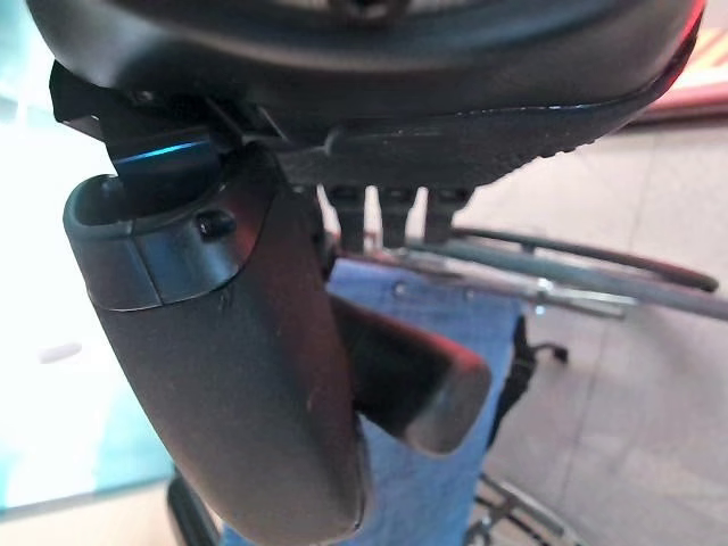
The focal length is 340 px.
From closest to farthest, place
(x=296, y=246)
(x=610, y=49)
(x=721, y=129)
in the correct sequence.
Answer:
1. (x=610, y=49)
2. (x=296, y=246)
3. (x=721, y=129)

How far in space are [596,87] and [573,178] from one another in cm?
81.0

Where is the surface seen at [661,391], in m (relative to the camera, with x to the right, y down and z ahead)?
(0.525, 0.187, 0.600)

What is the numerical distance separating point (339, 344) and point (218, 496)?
0.136ft

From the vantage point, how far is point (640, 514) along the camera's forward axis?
0.610 meters

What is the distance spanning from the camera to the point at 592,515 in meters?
0.672

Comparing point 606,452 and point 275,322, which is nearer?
point 275,322

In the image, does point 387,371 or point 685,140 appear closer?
point 387,371

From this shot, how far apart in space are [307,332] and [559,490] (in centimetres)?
89.3

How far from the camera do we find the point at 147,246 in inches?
1.98

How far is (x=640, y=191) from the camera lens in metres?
0.625

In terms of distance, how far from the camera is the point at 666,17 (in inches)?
1.57

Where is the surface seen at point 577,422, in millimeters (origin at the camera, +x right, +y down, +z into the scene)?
(443, 283, 709)

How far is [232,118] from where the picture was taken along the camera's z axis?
0.174 feet

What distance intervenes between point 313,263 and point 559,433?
0.856 m

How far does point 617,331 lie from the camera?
66.1 centimetres

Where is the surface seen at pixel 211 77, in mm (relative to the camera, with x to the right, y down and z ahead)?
(-20, -27, 44)

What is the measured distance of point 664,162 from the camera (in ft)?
1.959

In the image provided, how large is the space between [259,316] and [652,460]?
0.822 m

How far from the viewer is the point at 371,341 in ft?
0.419

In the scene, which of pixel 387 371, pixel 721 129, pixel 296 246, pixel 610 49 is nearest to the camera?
pixel 610 49

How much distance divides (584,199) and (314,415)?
0.808 m

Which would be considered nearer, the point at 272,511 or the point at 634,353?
the point at 272,511
